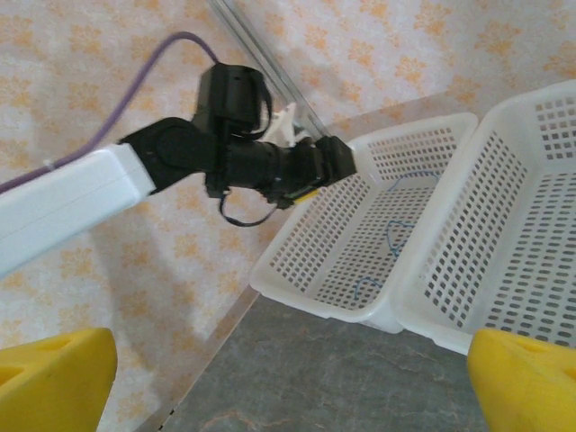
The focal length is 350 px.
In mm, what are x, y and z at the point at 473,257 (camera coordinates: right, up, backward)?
(209, -51, -402)

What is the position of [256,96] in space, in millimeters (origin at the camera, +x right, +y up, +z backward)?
(-38, 124, -376)

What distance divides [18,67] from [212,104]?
1.315 ft

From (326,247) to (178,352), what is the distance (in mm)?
362

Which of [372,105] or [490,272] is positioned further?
[372,105]

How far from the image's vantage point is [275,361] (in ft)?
1.78

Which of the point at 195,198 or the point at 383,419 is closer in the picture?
the point at 383,419

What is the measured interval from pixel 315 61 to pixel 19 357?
2.385ft

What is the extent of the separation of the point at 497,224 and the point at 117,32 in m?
0.67

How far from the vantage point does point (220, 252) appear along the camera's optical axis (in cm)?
73.7

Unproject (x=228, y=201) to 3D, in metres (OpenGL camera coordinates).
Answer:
(-0.134, 0.025, -0.743)

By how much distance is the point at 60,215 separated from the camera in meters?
0.28

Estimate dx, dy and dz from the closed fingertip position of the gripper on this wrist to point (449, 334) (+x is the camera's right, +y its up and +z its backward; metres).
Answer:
(0.129, -0.064, -0.193)

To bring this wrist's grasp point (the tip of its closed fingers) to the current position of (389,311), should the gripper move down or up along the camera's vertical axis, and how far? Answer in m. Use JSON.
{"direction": "down", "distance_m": 0.067}

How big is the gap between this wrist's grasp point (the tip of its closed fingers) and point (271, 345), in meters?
0.52

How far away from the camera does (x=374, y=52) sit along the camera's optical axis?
24.08 inches

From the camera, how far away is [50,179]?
27.8 cm

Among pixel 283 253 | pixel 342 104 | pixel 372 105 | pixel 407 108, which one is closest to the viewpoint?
pixel 283 253

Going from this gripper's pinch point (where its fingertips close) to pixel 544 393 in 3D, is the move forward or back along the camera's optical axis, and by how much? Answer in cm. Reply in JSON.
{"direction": "back", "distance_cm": 2.6}

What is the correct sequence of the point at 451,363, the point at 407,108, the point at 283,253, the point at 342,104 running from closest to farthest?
the point at 451,363 → the point at 283,253 → the point at 407,108 → the point at 342,104

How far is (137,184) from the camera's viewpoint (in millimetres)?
306

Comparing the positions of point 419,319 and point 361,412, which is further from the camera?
point 361,412

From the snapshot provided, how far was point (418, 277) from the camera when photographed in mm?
362

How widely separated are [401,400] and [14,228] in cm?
40.1

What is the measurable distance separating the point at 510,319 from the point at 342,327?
0.718ft

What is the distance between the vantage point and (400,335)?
0.44 meters

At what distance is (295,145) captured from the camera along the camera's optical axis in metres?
0.43
